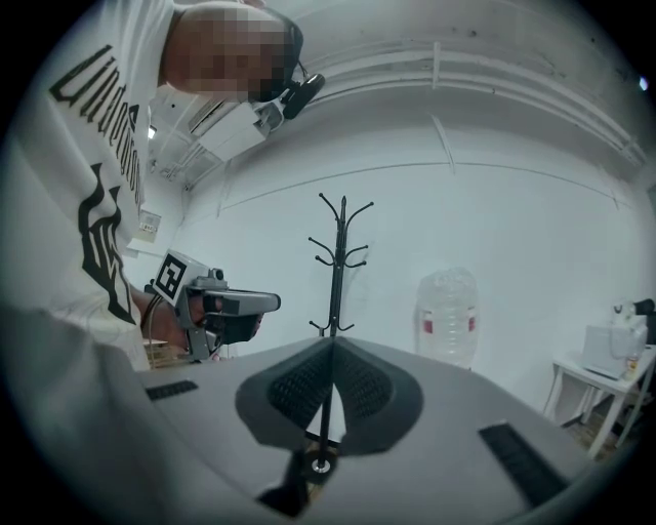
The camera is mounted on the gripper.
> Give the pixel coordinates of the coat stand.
341,260
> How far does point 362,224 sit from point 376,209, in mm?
about 140 millimetres
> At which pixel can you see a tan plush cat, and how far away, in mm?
no tan plush cat in view
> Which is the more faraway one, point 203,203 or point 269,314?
point 203,203
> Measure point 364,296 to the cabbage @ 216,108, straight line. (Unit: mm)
no cabbage in this image
